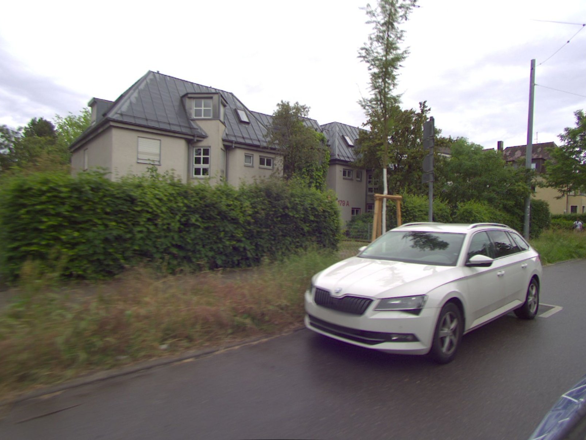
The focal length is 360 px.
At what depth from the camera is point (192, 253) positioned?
852 centimetres

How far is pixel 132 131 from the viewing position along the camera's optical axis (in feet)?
58.3

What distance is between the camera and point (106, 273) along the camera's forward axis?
743 centimetres

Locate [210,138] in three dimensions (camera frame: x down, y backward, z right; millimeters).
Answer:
(-4396, -20124, -4601)

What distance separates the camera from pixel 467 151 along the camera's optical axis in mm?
23215

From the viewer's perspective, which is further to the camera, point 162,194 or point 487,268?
point 162,194

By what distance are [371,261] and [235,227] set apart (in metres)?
5.21

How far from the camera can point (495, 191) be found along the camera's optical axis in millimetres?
21637

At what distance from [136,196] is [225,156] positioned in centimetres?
1439

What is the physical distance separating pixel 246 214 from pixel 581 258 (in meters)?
14.2

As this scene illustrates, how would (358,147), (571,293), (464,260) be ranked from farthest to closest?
(358,147) > (571,293) > (464,260)

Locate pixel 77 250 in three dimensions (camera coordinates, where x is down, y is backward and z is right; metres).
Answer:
(0.56, -6.96, -4.19)

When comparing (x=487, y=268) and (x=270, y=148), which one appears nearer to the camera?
(x=487, y=268)

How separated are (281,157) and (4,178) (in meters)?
18.1

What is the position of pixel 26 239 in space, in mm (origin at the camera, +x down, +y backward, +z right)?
(355, -6594, -4936)

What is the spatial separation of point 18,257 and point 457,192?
2327cm

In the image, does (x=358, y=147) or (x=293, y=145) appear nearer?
(x=293, y=145)

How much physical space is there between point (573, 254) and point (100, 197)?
58.9 feet

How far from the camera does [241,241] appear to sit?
9472mm

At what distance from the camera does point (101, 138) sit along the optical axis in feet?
61.4

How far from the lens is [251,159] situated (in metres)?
22.6

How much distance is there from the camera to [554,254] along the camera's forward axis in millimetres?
13978

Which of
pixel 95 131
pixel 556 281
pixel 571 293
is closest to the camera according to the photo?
pixel 571 293
